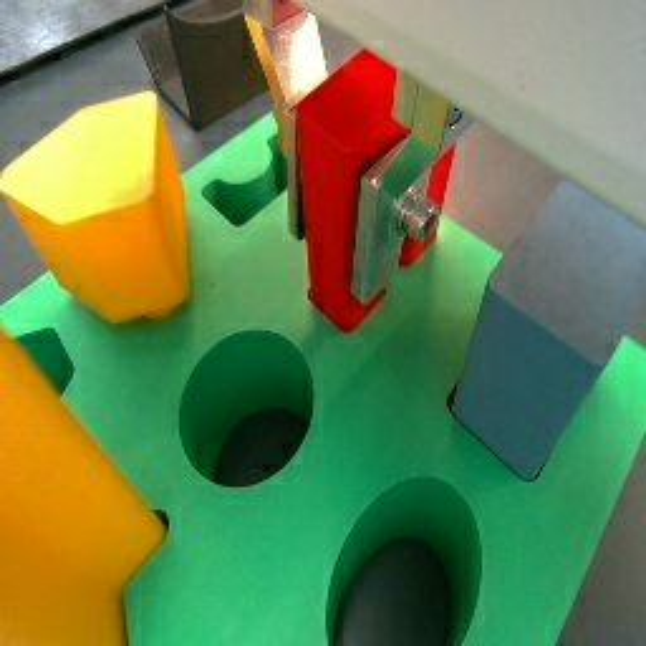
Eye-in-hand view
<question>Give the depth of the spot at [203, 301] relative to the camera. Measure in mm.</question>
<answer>The spot at [203, 301] sits about 179 millimetres away.</answer>
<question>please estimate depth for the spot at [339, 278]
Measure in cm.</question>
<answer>Depth: 14.7 centimetres.</answer>
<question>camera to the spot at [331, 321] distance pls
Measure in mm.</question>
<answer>Estimated at 167 millimetres.</answer>
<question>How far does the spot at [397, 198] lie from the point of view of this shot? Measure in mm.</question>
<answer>The camera is 113 millimetres from the spot at [397, 198].</answer>
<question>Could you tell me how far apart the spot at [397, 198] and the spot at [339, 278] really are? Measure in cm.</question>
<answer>Roughly 3.9 centimetres.</answer>
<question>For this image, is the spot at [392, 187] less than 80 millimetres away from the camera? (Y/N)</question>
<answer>N.</answer>
